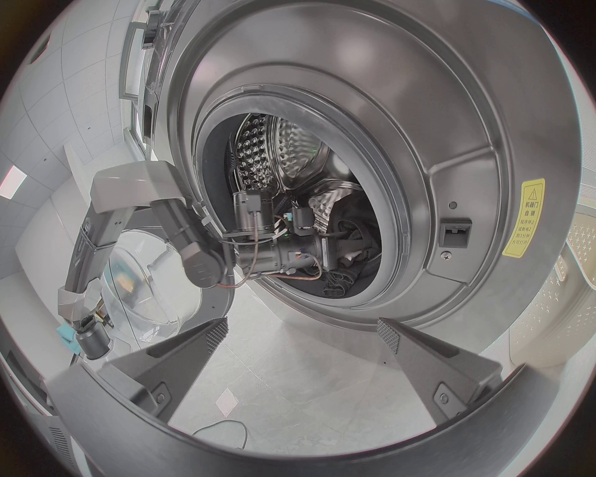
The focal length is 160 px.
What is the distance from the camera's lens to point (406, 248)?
0.374 ft

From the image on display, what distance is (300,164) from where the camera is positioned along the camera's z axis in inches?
18.14

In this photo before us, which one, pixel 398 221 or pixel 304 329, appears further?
pixel 304 329

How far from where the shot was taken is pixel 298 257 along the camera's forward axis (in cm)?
22.3

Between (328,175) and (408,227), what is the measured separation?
36.9cm

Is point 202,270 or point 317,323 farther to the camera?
point 317,323

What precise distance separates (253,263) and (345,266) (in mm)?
133

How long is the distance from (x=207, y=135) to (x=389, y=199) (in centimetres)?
19.7

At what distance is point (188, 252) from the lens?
0.179 metres

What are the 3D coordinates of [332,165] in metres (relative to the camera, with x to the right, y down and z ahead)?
(0.090, -0.193, 0.403)

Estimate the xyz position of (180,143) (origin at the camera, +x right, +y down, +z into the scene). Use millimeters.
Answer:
(-189, -152, 199)

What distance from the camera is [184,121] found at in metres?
0.161

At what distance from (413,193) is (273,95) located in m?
0.117

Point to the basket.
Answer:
(571,298)

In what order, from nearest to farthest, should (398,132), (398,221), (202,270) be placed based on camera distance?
1. (398,132)
2. (398,221)
3. (202,270)

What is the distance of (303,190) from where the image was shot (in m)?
0.523

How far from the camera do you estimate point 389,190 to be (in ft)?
0.315

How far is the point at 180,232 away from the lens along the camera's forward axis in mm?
175
